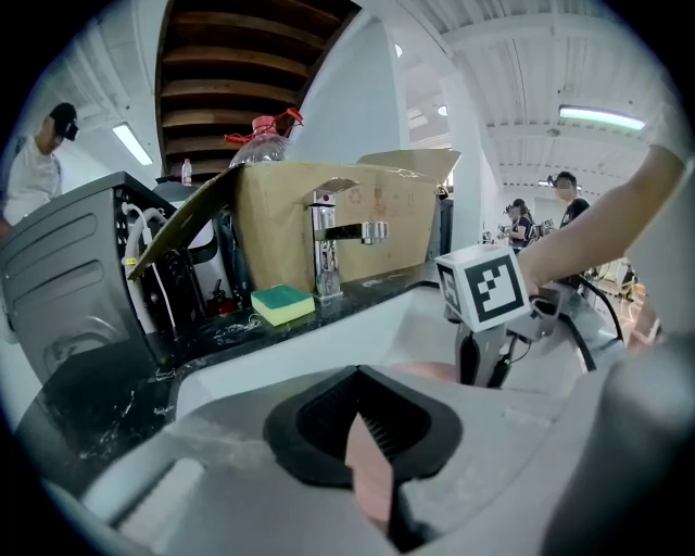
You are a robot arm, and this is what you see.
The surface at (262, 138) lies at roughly 31 cm from the camera.
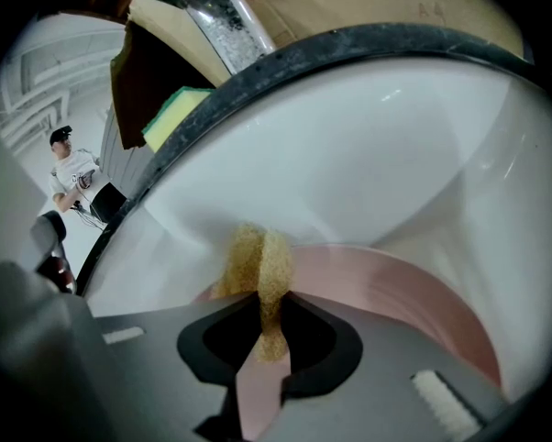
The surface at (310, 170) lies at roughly 8 cm from the camera.
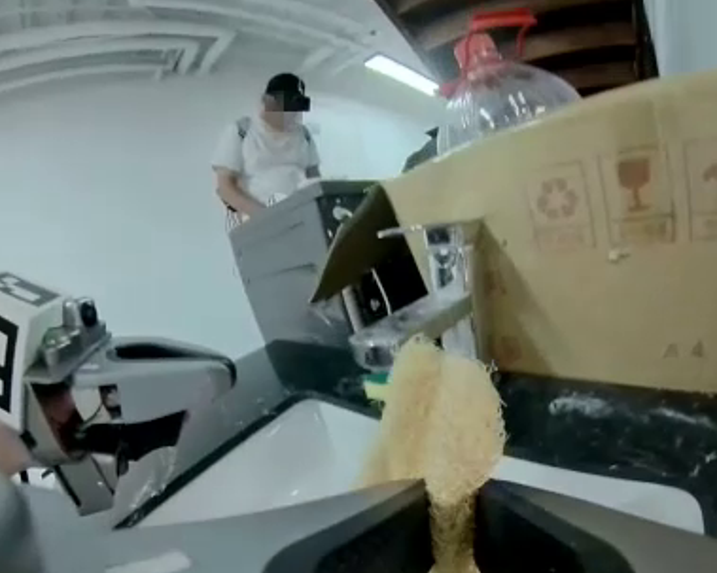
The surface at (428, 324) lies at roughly 18 cm from the camera.
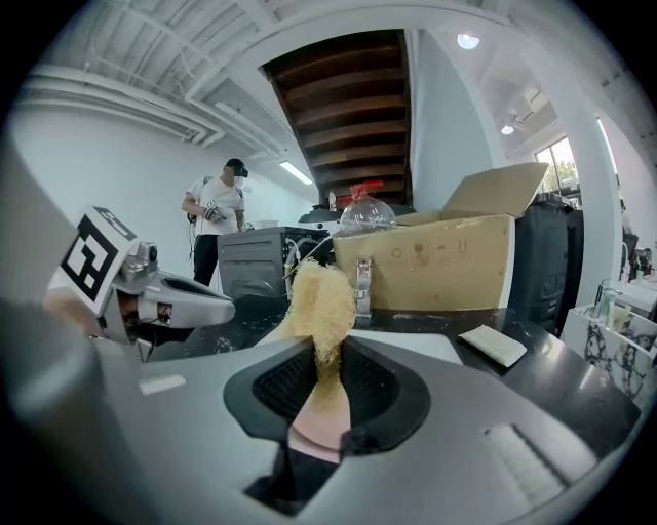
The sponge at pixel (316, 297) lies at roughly 10 cm from the camera.
